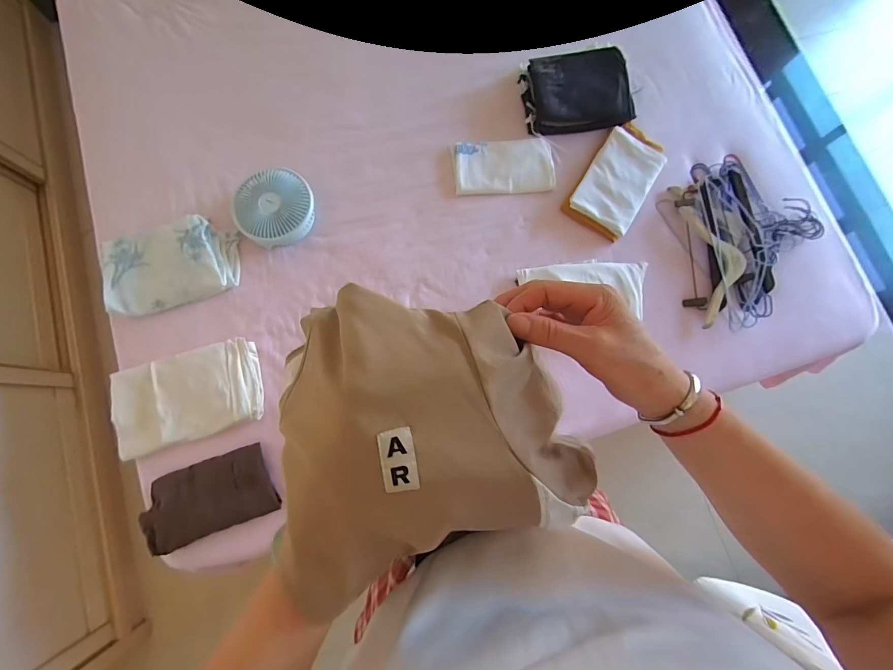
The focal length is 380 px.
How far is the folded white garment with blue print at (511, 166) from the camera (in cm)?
94.9
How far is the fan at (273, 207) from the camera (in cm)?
89.9
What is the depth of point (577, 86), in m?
0.927
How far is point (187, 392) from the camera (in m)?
0.806
